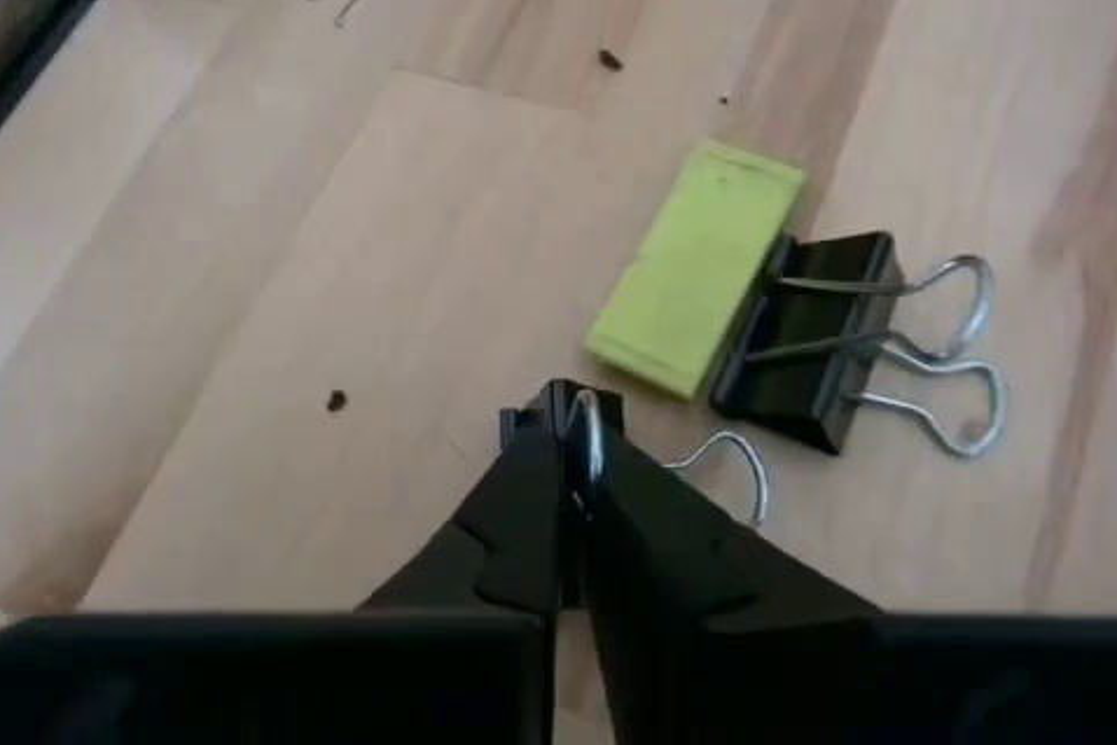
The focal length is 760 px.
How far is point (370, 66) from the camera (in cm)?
17.0
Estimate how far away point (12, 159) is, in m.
0.18
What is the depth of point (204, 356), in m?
0.15
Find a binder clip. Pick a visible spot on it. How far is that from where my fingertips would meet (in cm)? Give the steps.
Where the fingertips would meet: at (561, 458), depth ≈ 10.9 cm
Binder clip: at (814, 335), depth ≈ 12.0 cm
Forward = object depth - fingertip depth = 12.0 - 10.9 = 1.1 cm
Right of the fingertips ≈ 4.1 cm
Down from the fingertips ≈ -1.8 cm
Distance = √(forward² + right² + down²) = √(1.1² + 4.1² + (-1.8)²) = 4.6 cm
